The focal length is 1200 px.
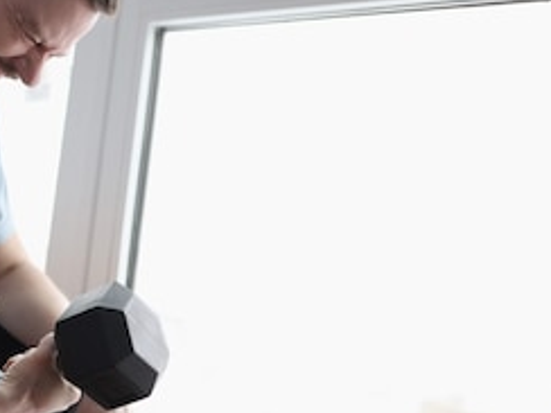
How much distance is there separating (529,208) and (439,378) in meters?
0.24

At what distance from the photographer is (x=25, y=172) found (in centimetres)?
191

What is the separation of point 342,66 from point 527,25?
26cm

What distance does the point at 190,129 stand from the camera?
1.80m

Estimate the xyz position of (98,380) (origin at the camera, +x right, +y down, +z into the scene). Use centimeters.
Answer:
(-17, 16, 112)

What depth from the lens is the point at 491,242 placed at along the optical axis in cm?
152

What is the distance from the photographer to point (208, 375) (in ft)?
5.59

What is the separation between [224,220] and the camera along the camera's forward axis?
1.74 meters

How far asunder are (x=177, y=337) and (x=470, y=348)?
1.48 feet

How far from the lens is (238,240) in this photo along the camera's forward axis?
1.72 meters

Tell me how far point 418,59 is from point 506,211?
0.25 m

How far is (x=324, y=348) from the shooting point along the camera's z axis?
1.63 metres

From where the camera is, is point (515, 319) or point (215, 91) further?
point (215, 91)

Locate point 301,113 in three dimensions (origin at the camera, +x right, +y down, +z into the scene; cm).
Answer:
(4, -13, 170)

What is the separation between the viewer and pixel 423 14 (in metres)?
1.64

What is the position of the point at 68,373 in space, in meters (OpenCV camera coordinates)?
(-0.20, 0.16, 1.14)

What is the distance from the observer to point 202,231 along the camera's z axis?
5.78 feet

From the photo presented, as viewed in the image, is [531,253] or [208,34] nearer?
[531,253]

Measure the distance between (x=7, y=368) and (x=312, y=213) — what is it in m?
0.57

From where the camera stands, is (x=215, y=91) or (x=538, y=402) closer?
(x=538, y=402)

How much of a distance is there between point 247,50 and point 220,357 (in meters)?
0.45
